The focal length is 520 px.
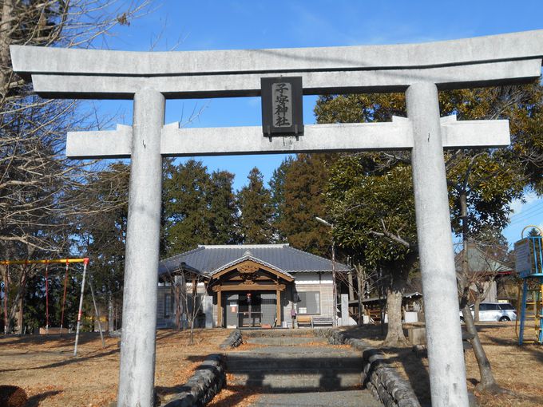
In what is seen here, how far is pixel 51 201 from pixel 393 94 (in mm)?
9818

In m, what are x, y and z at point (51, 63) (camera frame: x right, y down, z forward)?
(-2.73, -1.74, 6.44)

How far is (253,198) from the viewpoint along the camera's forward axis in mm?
47375

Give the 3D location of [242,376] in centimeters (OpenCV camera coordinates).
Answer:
(-73, 434, 1302)

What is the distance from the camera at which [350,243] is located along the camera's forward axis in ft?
47.7

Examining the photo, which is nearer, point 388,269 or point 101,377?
point 101,377

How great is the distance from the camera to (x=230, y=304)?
2917cm

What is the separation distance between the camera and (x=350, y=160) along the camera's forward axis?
15.1 meters

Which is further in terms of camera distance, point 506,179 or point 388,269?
point 388,269

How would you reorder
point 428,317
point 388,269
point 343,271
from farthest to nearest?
point 343,271 → point 388,269 → point 428,317

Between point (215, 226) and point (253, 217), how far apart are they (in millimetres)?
3661

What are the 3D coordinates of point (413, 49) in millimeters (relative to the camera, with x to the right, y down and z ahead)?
(1776, -1936, 6508)

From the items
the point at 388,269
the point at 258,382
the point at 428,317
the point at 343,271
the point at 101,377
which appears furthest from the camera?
the point at 343,271

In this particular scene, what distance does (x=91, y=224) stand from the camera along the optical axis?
93.8 feet

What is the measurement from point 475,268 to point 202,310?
16.1m

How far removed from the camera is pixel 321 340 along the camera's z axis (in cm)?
2064

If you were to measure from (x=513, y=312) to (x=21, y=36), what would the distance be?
28176 millimetres

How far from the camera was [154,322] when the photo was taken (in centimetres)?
625

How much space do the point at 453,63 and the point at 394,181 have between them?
6.76m

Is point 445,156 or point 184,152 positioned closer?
point 184,152

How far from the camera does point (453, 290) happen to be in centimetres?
609

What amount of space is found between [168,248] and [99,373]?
3601cm

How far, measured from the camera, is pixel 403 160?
29.8 ft
